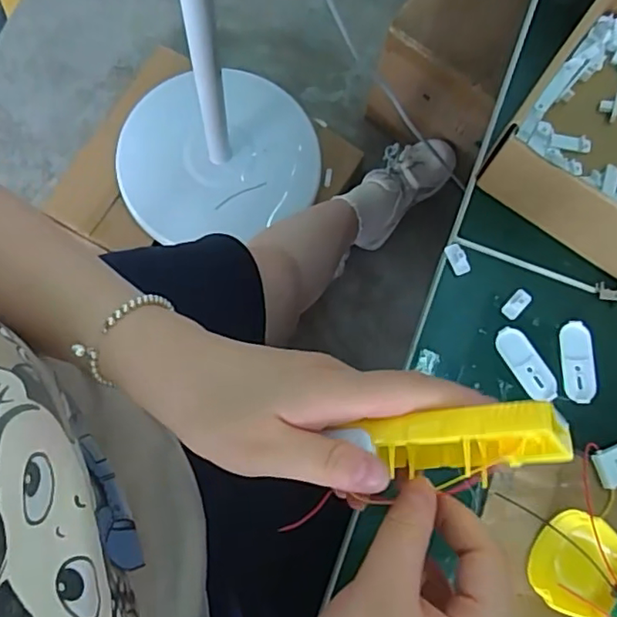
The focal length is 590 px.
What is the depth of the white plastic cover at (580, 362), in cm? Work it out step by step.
Edges: (573, 320), (582, 404)
True size: about 5.2 cm
Apparent size = sqrt((582 - 573)^2 + (404 - 320)^2) = 84 px
Depth = focal length * true size / apparent size = 590 * 5.2 / 84 = 36.5 cm
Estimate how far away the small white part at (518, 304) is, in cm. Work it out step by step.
Edges: (527, 292), (505, 317)
True size: about 2.1 cm
Apparent size = sqrt((527 - 505)^2 + (317 - 292)^2) = 33 px
Depth = focal length * true size / apparent size = 590 * 2.1 / 33 = 37.5 cm
